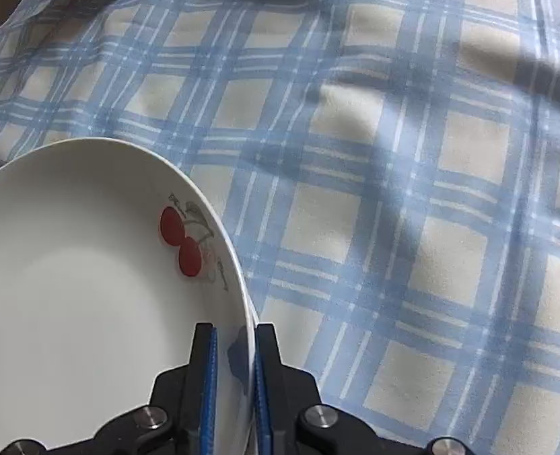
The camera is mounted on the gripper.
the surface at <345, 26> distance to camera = 7.3 in
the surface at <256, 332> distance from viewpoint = 4.4 in
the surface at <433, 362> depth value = 5.7 in
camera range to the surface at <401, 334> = 6.0 in
